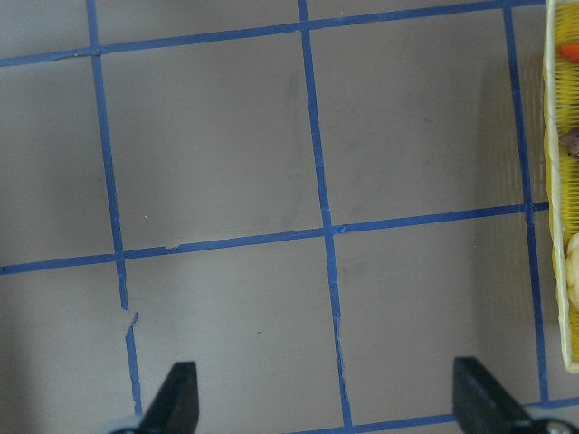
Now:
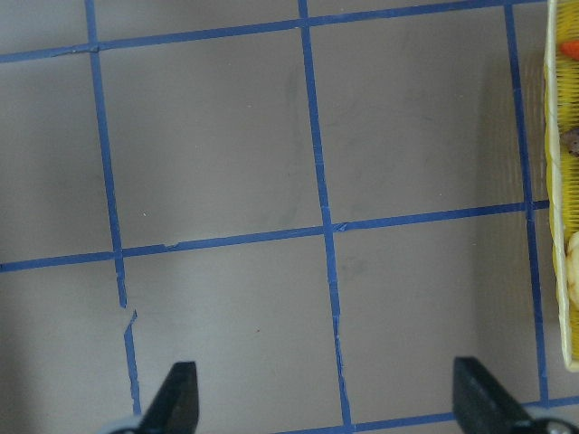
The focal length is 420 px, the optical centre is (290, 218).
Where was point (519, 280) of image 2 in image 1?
[519, 282]
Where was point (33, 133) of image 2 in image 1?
[35, 136]
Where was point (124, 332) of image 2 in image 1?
[125, 334]
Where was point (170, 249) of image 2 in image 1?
[171, 251]
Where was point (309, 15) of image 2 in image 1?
[309, 19]
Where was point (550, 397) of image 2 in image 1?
[550, 398]
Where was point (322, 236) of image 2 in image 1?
[323, 238]
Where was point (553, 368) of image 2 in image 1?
[553, 369]
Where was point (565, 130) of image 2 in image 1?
[564, 132]
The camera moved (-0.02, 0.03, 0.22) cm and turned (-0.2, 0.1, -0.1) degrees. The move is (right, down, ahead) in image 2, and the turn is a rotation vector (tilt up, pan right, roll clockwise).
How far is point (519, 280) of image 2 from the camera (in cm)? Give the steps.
Match in image 1: (519, 282)
Lens distortion: small
Without the rotation = (519, 282) rotated by (0.2, -0.1, 0.1) degrees = (518, 281)
Shift in x = 518 - 519 = -1 px, too small to triangulate
Estimated depth ≈ 49.0 cm
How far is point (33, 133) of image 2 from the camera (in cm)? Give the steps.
Match in image 1: (35, 136)
Lens distortion: small
Without the rotation = (35, 136) rotated by (0.2, -0.1, 0.1) degrees = (34, 134)
Shift in x = 34 - 33 = 1 px, too small to triangulate
Estimated depth ≈ 47.6 cm
